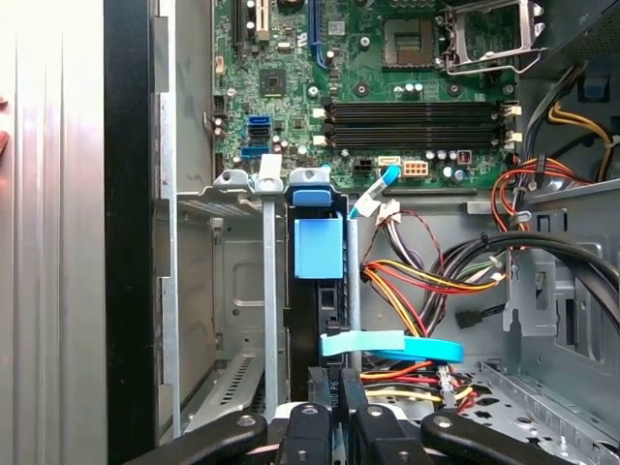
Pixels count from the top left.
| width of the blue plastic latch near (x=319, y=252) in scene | 2.1 cm. |
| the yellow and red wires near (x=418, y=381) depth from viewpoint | 16.1 cm. |
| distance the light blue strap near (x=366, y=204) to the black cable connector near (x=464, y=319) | 14.3 cm. |
